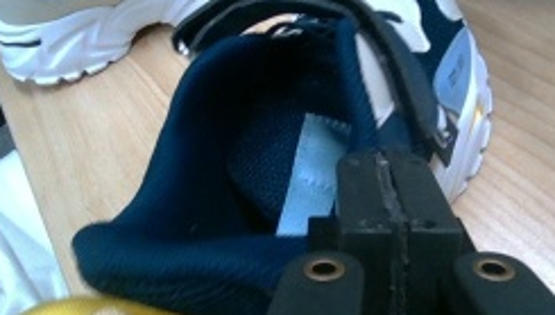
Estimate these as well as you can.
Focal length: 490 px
the surface at (331, 137) z distance from camera	15.9 centimetres
estimated depth of the surface at (211, 19)	15.6 centimetres
closer one (the surface at (282, 39), the surface at (528, 288))	the surface at (528, 288)
